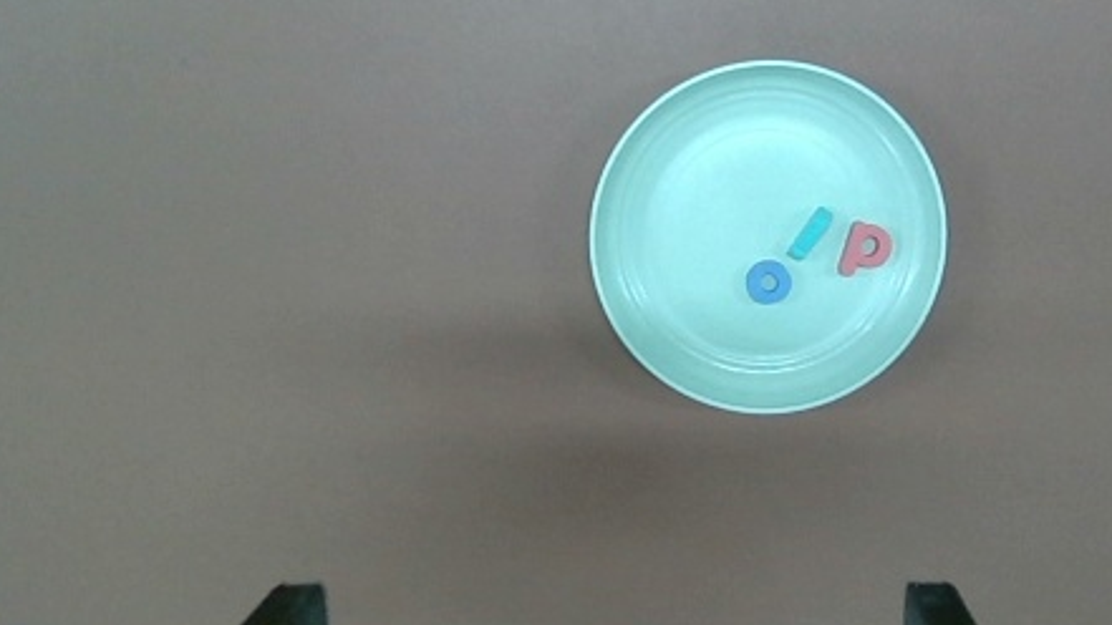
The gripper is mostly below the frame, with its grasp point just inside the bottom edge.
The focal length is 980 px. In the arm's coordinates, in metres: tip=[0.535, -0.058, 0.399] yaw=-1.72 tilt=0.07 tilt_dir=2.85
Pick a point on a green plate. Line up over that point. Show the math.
Green plate: pixel (714, 180)
Going straight down, the gripper lands at: (670, 233)
Gap right in the picture ≈ 0.026 m
Gap up in the picture ≈ 0.029 m
Picture right, in the arm's axes = (cos(yaw), sin(yaw)) = (cos(-1.72), sin(-1.72)) = (-0.149, -0.989)
Picture up, in the arm's axes = (-sin(yaw), cos(yaw)) = (0.989, -0.149)
Move = gap right × picture right + gap up × picture up = 0.026 × (-0.149, -0.989) + 0.029 × (0.989, -0.149) = (0.025, -0.030) m
New position = tip + move = (0.535, -0.058) + (0.025, -0.030) = (0.560, -0.088) m
Length of the move = √(0.025² + (-0.030)²) = 0.039 m
Lined up before moving (within 0.02 m)? 0.039 ≥ 0.02, so no
